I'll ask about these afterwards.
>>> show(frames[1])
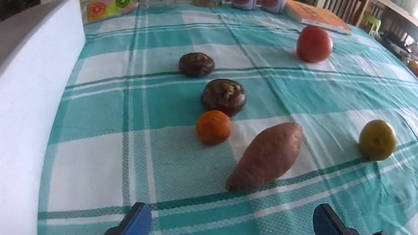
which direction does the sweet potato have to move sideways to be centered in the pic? left
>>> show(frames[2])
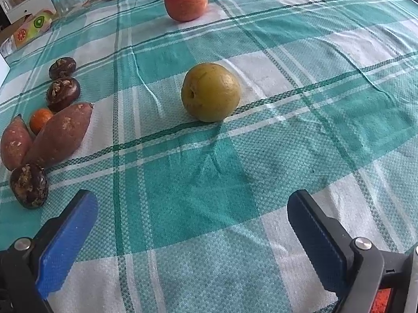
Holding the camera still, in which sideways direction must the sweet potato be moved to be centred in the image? right
